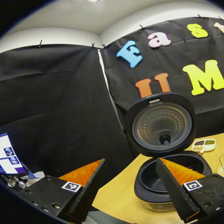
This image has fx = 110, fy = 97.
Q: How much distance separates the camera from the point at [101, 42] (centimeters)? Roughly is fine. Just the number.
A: 163
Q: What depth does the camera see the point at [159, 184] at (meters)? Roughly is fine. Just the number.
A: 0.25
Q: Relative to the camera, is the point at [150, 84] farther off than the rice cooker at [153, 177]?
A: yes
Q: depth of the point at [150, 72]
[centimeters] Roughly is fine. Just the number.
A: 86
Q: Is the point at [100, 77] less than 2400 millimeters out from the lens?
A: yes
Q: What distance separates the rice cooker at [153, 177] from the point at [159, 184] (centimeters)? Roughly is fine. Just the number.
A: 4
